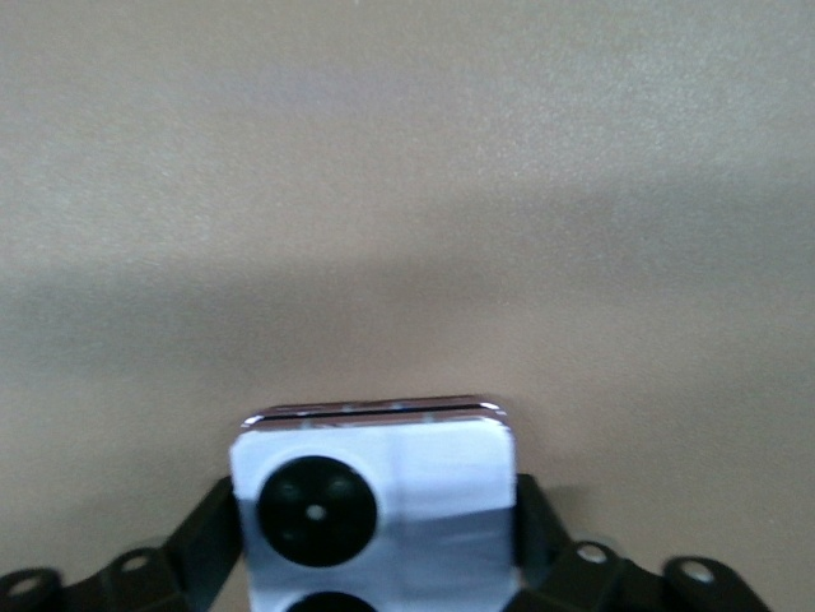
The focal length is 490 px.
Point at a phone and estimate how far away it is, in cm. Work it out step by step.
Location: (377, 504)
Opposite edges: (239, 509), (513, 503)
Size in the image = sqrt((513 - 239)^2 + (509 - 503)^2) = 274 px
True size ≈ 7.1 cm
Distance = focal length * true size / size in the image = 490 * 7.1 / 274 = 12.7 cm
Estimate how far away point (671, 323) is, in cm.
13.4
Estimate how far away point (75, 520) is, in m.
0.146
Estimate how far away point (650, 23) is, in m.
0.121
